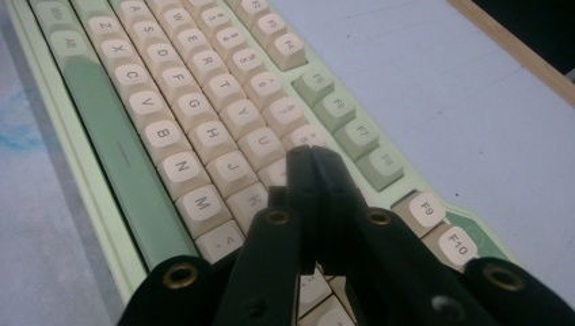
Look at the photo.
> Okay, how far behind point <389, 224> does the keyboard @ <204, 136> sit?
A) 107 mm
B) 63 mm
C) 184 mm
B
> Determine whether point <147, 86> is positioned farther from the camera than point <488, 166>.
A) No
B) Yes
A
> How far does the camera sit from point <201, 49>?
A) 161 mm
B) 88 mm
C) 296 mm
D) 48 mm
A
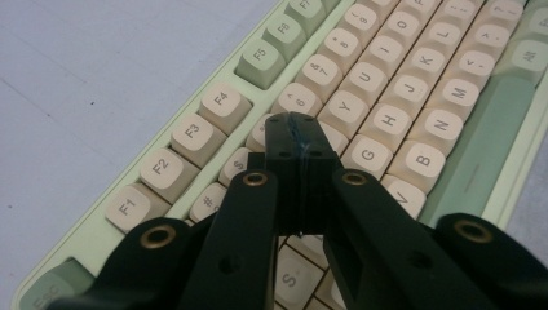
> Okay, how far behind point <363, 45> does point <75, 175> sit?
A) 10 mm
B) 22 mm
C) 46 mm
B
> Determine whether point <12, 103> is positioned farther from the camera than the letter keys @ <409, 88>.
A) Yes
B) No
A
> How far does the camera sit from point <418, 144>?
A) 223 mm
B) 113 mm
B
